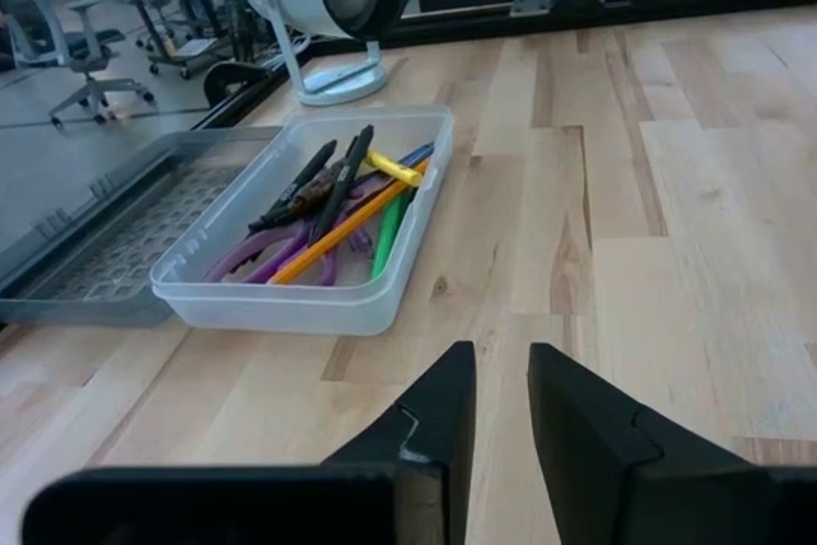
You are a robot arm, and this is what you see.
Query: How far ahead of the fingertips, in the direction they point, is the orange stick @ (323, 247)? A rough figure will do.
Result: 18 cm
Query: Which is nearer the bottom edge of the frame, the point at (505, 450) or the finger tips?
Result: The point at (505, 450)
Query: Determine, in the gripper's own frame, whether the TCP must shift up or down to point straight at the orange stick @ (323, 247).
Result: Down
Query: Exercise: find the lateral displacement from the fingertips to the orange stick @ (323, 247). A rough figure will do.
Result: Left by 9 cm
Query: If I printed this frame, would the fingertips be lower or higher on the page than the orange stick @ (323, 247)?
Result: Lower
